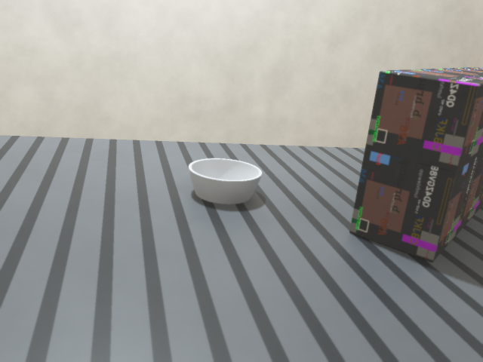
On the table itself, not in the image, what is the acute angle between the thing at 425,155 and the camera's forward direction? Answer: 36 deg
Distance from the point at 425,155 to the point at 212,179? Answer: 0.14 m
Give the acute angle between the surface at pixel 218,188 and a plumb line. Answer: 17 deg
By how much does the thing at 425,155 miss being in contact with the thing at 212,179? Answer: 0.07 m
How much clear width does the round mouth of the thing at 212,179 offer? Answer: 0.05 m
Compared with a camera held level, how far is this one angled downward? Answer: 18 deg
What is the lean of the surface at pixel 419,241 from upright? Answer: 0 deg
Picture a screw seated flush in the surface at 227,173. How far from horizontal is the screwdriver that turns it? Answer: 19 deg
